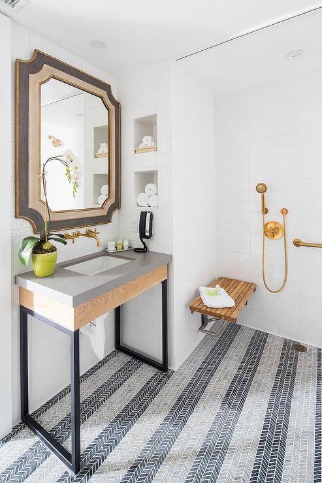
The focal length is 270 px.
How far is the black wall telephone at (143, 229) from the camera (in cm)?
209.6
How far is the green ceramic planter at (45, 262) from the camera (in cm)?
155.4
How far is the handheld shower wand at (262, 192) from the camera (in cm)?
246.9
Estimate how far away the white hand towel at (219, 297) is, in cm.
220.7
